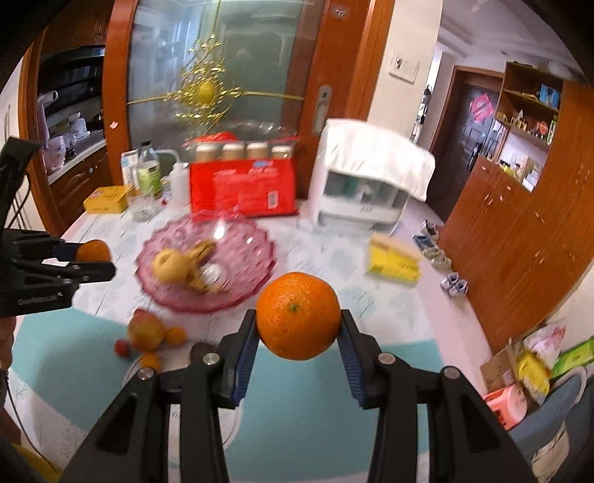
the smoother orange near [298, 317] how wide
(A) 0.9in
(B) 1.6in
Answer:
B
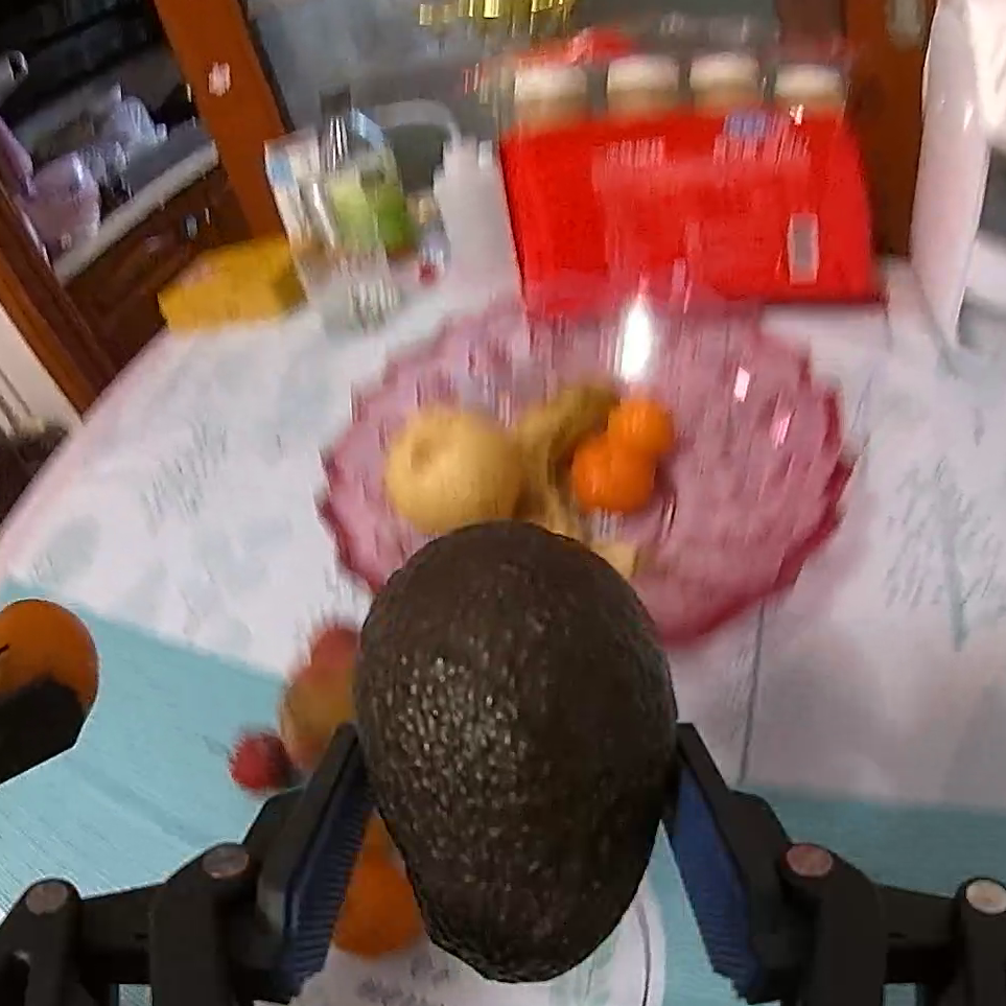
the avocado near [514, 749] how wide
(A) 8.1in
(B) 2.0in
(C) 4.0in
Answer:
B
